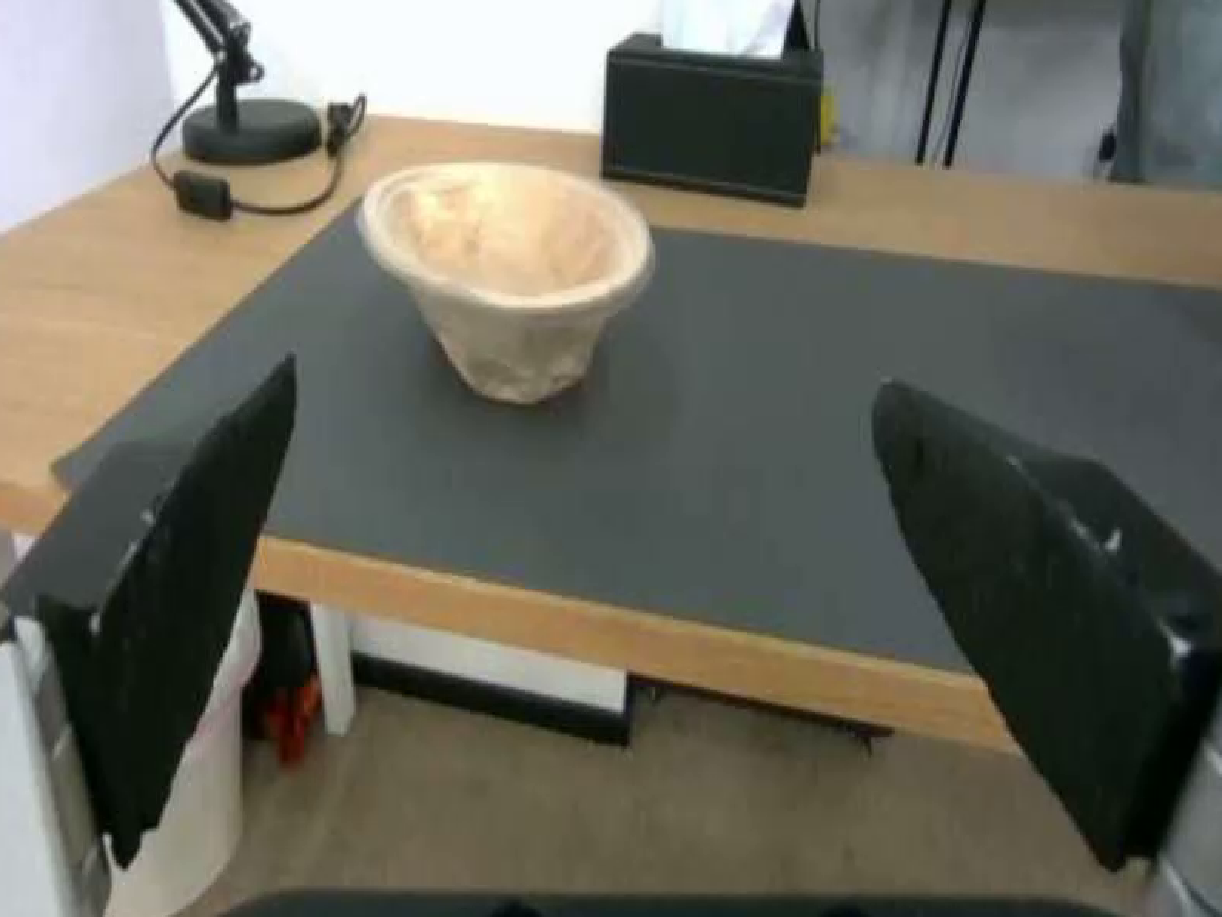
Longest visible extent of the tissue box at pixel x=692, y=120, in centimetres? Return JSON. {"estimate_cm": 19.6}
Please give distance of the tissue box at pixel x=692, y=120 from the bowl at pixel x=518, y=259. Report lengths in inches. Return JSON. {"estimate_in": 11.4}
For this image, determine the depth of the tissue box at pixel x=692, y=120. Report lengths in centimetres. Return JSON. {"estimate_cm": 69.9}
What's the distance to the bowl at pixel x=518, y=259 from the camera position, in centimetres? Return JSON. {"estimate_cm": 49.4}
